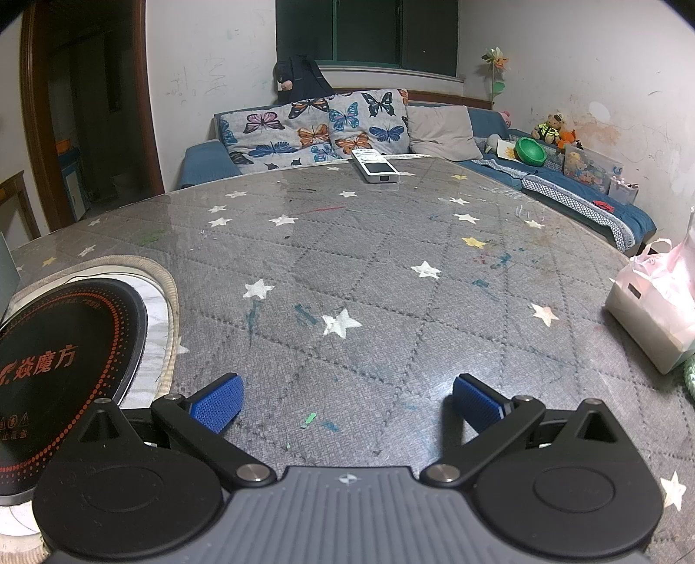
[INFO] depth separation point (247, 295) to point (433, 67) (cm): 236.3
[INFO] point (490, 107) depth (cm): 250.7
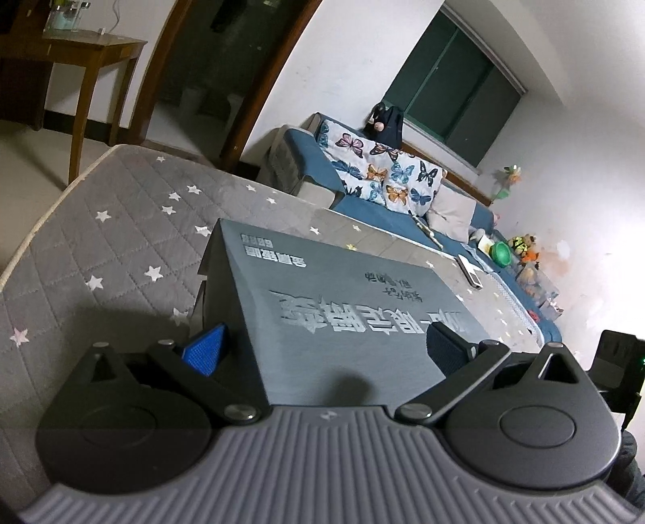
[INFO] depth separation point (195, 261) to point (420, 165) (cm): 188.2
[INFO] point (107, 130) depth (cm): 156.3
